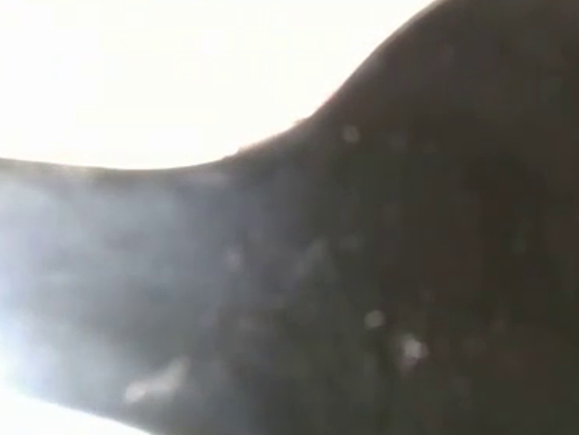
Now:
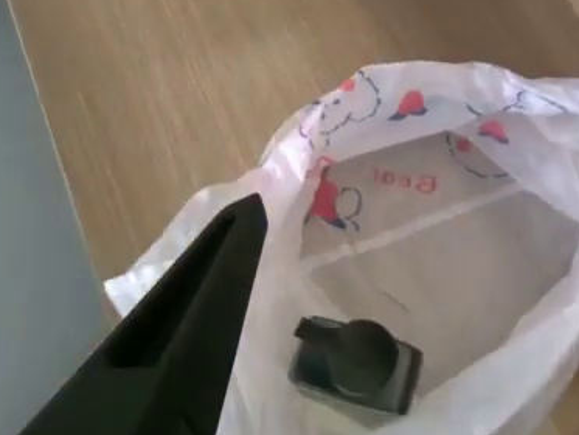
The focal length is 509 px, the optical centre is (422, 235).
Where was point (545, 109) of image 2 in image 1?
out of view
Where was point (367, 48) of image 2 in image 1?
out of view
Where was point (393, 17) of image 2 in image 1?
out of view
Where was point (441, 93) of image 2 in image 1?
out of view
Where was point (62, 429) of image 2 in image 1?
on the gripper
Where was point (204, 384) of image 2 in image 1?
on the gripper
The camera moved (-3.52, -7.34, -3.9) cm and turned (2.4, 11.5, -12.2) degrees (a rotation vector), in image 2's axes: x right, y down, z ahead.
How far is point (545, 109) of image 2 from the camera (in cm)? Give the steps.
In image 1: out of view, so can't triangulate
Depth by eye ~ 36.0 cm
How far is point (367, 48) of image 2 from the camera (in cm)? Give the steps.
In image 1: out of view, so can't triangulate
Depth by eye ~ 44.1 cm
